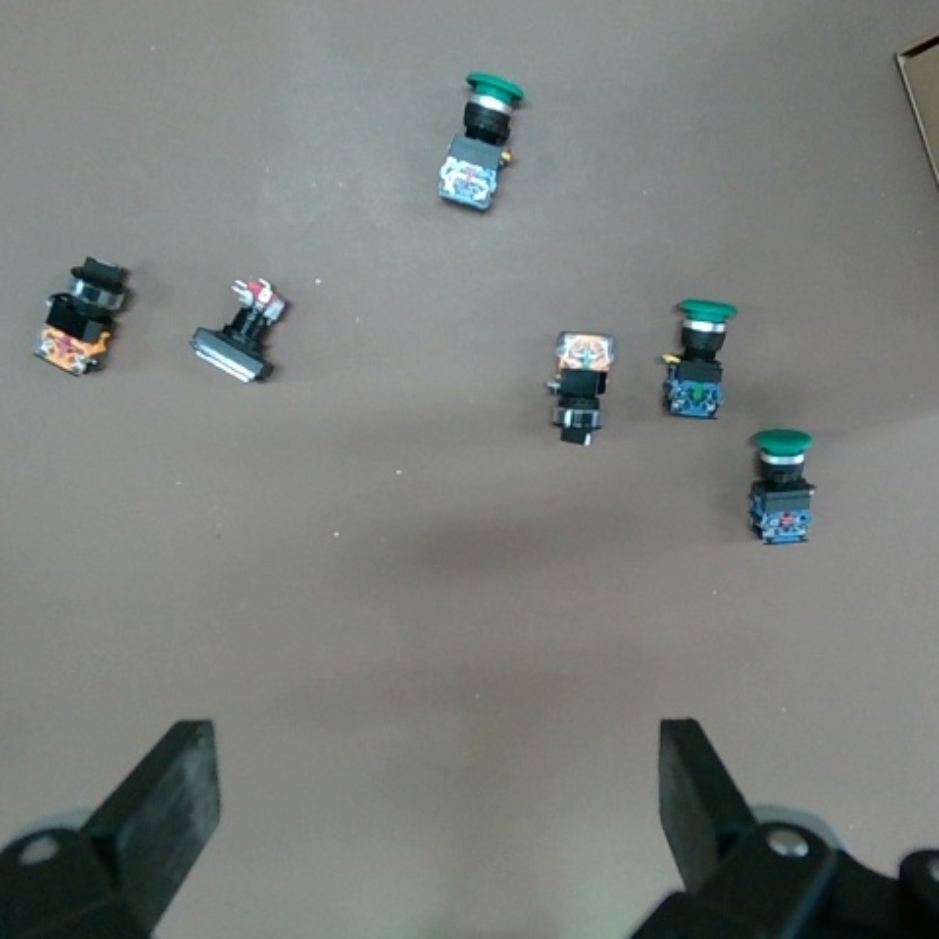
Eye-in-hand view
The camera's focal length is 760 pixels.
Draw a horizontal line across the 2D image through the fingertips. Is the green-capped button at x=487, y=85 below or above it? In the 2D image, the green-capped button at x=487, y=85 is above the fingertips.
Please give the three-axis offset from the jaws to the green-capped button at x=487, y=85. About 1.5 centimeters to the right, 26.4 centimeters up and 34.2 centimeters forward.
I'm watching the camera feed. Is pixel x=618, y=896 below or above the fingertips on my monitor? In the image, pixel x=618, y=896 is below the fingertips.
